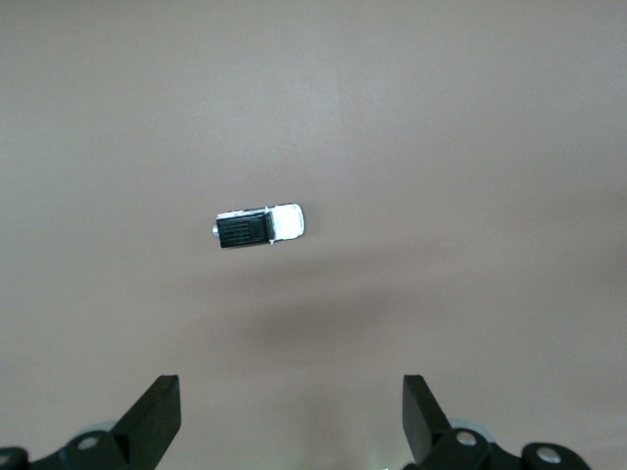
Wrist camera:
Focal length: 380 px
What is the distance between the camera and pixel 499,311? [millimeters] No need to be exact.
619
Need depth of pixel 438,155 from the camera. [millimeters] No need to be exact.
573
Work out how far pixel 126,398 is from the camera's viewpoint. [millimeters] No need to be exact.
635
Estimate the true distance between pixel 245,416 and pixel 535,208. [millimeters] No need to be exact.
585
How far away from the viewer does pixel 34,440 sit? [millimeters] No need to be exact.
646
